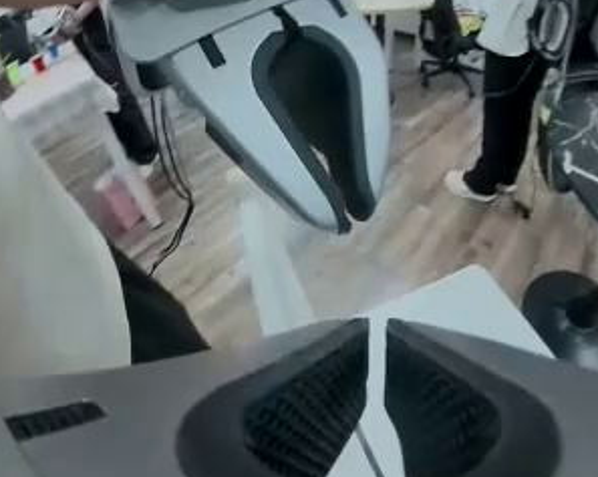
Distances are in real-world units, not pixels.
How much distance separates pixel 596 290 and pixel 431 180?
0.927 metres

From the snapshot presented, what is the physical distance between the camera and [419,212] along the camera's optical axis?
1308mm

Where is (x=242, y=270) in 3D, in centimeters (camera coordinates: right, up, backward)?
(-22.1, -12.7, -123.8)

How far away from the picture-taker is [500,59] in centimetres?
78.3

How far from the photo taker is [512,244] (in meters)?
1.098

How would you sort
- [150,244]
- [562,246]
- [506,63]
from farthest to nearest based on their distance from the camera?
[150,244], [562,246], [506,63]

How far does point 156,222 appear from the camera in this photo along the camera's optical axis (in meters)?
1.436

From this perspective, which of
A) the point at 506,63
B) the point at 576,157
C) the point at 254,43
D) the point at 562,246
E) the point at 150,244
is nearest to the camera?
the point at 254,43

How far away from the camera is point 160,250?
1367 millimetres

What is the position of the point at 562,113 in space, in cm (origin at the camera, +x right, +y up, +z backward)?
(61.4, 27.8, -50.1)

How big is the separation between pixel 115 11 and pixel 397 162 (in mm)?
1617

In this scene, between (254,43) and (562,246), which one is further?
(562,246)

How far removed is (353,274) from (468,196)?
68.9 centimetres

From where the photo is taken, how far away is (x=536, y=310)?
889 mm

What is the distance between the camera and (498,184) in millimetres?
1199

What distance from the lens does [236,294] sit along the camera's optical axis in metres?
1.177

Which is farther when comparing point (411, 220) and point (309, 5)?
point (411, 220)

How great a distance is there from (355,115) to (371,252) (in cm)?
113.1

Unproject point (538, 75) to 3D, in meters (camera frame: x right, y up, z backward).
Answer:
(0.825, 0.555, -0.745)

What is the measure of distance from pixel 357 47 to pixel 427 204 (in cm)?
133.1

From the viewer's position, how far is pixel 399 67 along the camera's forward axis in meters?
2.381

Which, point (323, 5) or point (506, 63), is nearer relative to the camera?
point (323, 5)

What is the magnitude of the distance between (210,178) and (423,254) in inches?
44.84
